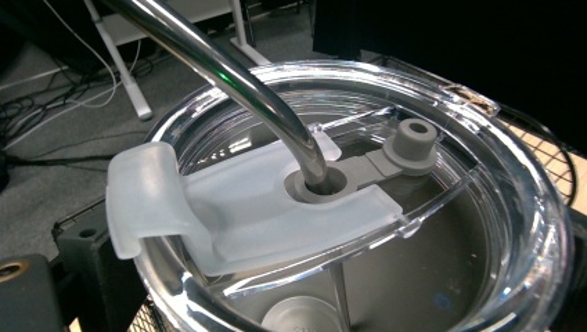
closest to lens, pixel 80,150 or pixel 46,208	pixel 46,208
depth of pixel 105,83 (centimetres)	185
pixel 112,94 z-depth (centimetres)	177
